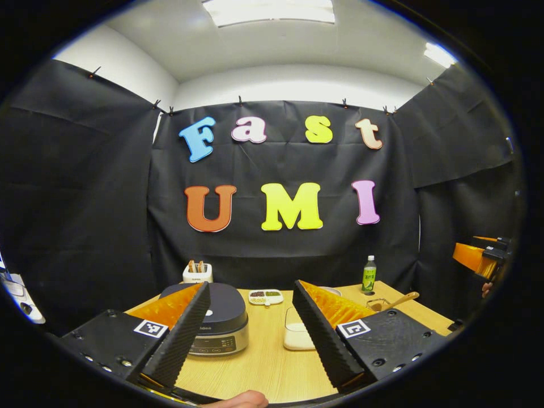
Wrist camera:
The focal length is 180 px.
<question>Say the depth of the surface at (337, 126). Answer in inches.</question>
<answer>43.0 in</answer>
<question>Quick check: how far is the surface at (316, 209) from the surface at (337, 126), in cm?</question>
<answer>68.6 cm</answer>
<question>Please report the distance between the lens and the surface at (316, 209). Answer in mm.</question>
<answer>1012 mm</answer>
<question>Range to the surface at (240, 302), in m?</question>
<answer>0.356 m</answer>
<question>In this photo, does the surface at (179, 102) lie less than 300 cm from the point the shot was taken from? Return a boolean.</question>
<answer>true</answer>
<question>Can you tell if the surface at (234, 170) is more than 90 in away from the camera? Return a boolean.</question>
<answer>false</answer>
